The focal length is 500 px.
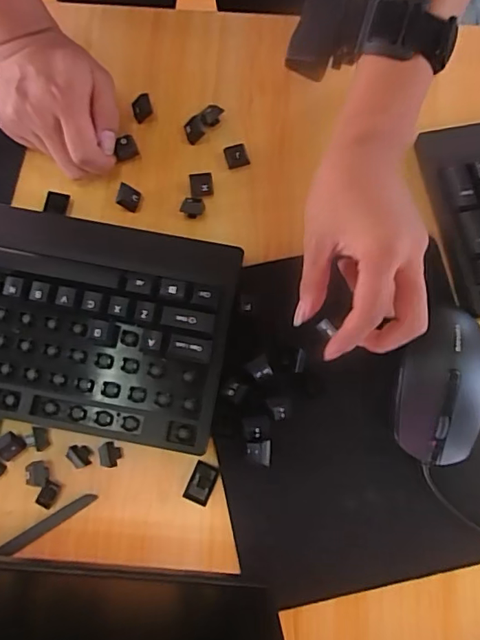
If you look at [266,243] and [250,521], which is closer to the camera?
[250,521]

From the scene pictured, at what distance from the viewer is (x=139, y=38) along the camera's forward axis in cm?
42.9

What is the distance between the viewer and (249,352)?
362 mm

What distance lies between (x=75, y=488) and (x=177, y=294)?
154 mm

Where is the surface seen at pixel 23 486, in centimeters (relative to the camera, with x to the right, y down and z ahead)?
(-15.2, 11.7, 35.2)

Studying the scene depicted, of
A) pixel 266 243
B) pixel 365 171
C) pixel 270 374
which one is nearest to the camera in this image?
pixel 365 171

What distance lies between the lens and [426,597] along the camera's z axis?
33.9 centimetres

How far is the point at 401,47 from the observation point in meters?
0.303

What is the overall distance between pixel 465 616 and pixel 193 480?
0.203 m

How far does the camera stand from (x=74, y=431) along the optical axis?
35.8 centimetres

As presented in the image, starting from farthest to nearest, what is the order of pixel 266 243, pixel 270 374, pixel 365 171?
pixel 266 243
pixel 270 374
pixel 365 171

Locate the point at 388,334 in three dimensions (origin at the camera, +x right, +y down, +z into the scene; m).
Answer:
(0.095, 0.009, 0.325)

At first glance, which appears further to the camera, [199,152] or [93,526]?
[199,152]

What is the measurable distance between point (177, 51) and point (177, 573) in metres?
0.411

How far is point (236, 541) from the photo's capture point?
0.347 m

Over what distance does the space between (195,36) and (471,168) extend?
25.2 cm

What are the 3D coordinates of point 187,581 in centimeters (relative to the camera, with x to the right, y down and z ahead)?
(-3.6, 17.8, 34.2)

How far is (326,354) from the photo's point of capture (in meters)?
0.336

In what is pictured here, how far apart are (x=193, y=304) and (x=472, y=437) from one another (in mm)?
211

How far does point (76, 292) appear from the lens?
1.176 feet

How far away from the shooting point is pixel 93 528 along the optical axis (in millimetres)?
346

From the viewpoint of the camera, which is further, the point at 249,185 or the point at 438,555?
the point at 249,185

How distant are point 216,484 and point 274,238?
192 millimetres
